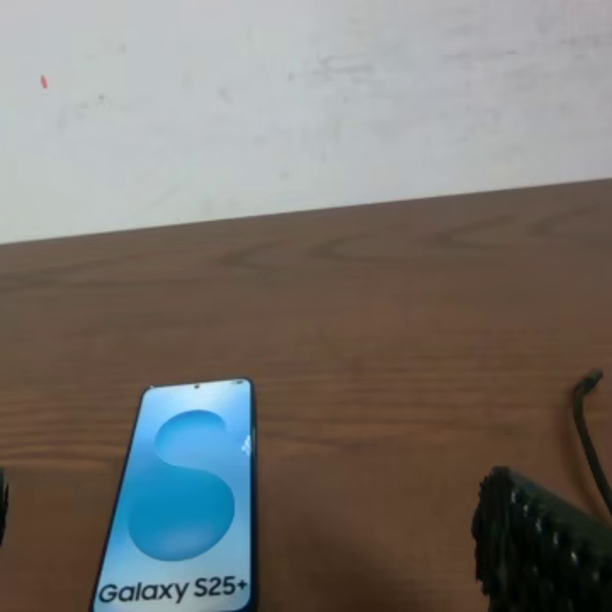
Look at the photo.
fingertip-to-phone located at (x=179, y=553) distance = 7.4 inches
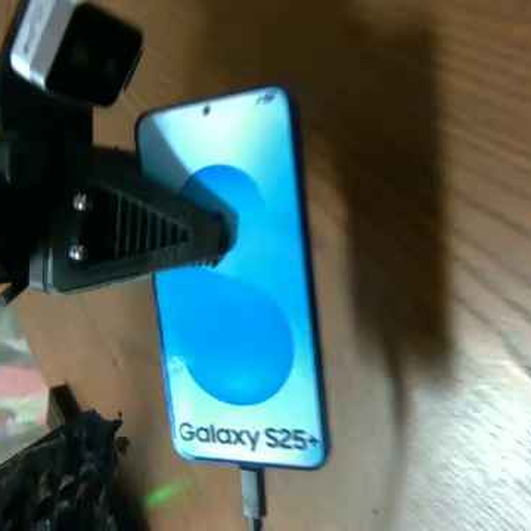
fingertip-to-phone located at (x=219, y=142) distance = 5.1 inches
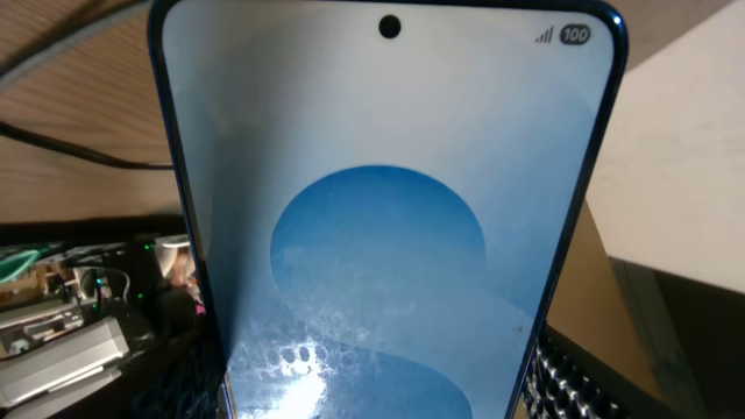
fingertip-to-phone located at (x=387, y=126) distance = 2.2 inches
